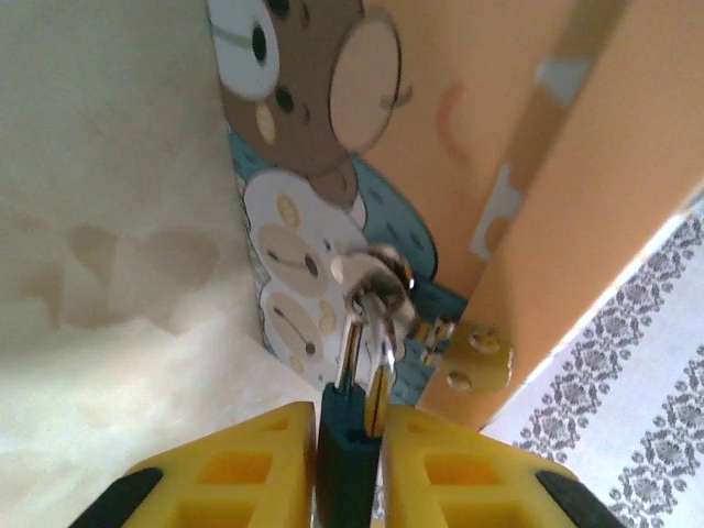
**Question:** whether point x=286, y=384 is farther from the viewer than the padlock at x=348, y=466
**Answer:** Yes.

